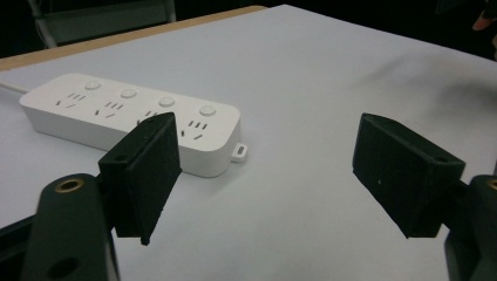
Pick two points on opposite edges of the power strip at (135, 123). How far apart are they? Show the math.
Physical size ≈ 21.4 cm
Edge pixels: (21, 99), (246, 147)
Size in the image = √((246 - 21)² + (147 - 99)²) = 230 px
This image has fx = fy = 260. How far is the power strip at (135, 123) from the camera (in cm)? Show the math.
Distance = focal length × physical size / size in the image = 260 × 21.4 / 230 = 24.2 cm
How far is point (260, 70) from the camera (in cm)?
37.3
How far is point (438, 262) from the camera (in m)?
0.172
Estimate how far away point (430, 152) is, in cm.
7.4
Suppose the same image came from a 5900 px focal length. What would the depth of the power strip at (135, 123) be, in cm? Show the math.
Distance = focal length × physical size / size in the image = 5900 × 21.4 / 230 = 549.0 cm
